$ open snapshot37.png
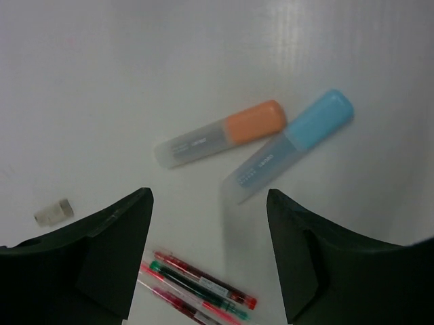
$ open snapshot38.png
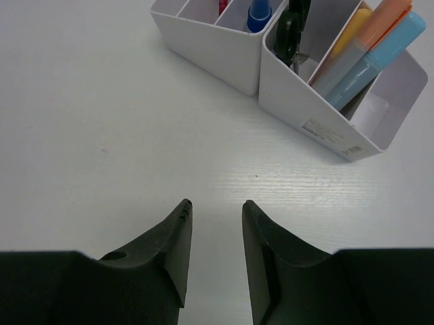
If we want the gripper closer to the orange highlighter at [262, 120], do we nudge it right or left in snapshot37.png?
right
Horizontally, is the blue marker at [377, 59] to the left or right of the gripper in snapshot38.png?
right
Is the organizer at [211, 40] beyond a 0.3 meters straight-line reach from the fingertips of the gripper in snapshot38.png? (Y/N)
N
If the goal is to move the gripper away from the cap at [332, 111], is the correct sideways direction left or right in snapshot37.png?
left
